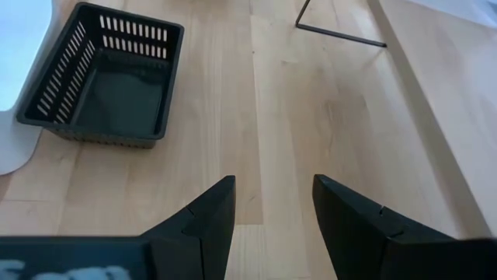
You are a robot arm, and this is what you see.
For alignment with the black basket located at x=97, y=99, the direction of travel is left.
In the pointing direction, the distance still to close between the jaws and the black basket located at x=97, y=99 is 7.0 in.
